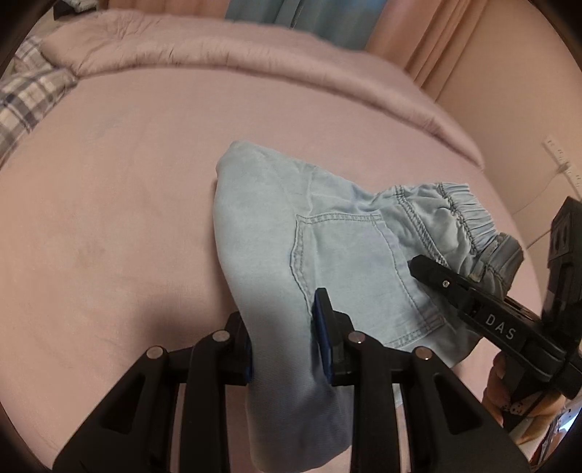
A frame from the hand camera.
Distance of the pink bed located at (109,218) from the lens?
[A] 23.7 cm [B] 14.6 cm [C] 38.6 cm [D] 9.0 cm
B

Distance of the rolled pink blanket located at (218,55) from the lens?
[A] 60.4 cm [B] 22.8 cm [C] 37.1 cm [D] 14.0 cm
C

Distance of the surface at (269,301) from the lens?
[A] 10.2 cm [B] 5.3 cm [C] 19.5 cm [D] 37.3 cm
A

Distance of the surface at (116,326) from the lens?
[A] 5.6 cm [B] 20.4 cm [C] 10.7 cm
C

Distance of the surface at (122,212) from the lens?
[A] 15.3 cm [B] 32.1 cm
A

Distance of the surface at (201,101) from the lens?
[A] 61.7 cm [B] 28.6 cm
B

